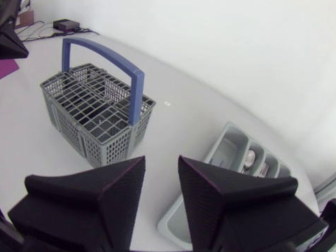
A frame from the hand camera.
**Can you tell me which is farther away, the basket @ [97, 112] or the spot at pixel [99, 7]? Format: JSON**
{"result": "spot at pixel [99, 7]"}

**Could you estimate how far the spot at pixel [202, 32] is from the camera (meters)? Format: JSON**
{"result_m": 0.585}

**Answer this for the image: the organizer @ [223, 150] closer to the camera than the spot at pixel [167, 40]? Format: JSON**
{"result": true}

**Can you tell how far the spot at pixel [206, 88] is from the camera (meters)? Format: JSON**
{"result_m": 0.676}

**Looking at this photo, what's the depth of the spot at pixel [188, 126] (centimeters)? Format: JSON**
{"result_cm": 47.6}

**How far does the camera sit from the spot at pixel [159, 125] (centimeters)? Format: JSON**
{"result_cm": 44.4}

